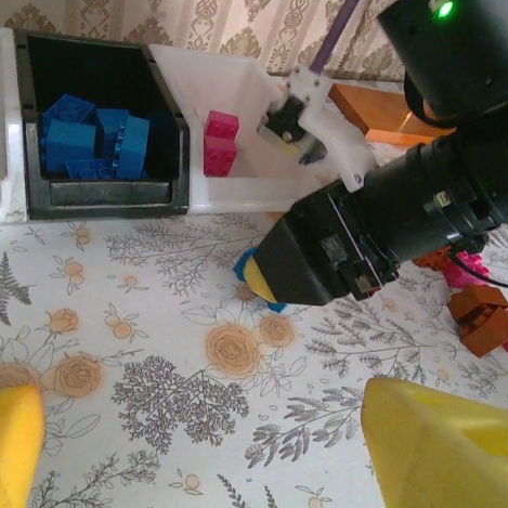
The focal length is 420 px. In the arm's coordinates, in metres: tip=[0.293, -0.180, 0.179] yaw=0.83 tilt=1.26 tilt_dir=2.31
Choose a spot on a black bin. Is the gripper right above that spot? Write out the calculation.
Black bin: pixel (105, 199)
Going straight down, the gripper lands: below the image
Error right in the image ≈ -0.040 m
Error up in the image ≈ 0.206 m
Image right, in the arm's axes = (cos(yaw), sin(yaw)) = (cos(0.83), sin(0.83)) = (0.675, 0.738)
Image up, in the arm's axes = (-sin(yaw), cos(yaw)) = (-0.738, 0.675)
Move = error right · image right + error up · image up = -0.040 · (0.675, 0.738) + 0.206 · (-0.738, 0.675) = (-0.179, 0.110) m
Target = tip + move = (0.293, -0.180) + (-0.179, 0.110) = (0.114, -0.070) m
Length of the move = √((-0.179)² + 0.110²) = 0.210 m
Lined up (within 0.02 m)? 0.210 ≥ 0.02, so no
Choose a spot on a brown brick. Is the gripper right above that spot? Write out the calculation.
Brown brick: pixel (483, 318)
Going straight down, the gripper lands: below the image
Error right in the image ≈ 0.278 m
Error up in the image ≈ 0.160 m
Image right, in the arm's axes = (cos(yaw), sin(yaw)) = (cos(0.83), sin(0.83)) = (0.675, 0.738)
Image up, in the arm's axes = (-sin(yaw), cos(yaw)) = (-0.738, 0.675)
Move = error right · image right + error up · image up = 0.278 · (0.675, 0.738) + 0.160 · (-0.738, 0.675) = (0.070, 0.313) m
Target = tip + move = (0.293, -0.180) + (0.070, 0.313) = (0.363, 0.133) m
Length of the move = √(0.070² + 0.313²) = 0.321 m
Lined up (within 0.02 m)? 0.321 ≥ 0.02, so no
